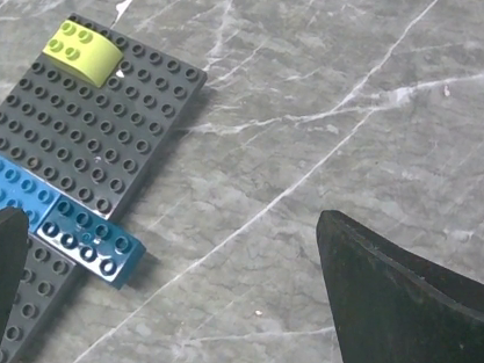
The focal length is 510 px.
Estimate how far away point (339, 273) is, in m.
0.129
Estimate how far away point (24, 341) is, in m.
0.309
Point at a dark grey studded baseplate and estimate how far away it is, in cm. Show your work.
Position in the image: (79, 131)
Opposite edges: (47, 180), (133, 41)
Span in pixels = sqrt((133 - 47)^2 + (180 - 41)^2) = 163 px
Actual span ≈ 12.3 cm
Distance from the camera = focal length * actual span / span in pixels = 510 * 12.3 / 163 = 38.5 cm
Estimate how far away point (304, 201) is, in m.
0.337
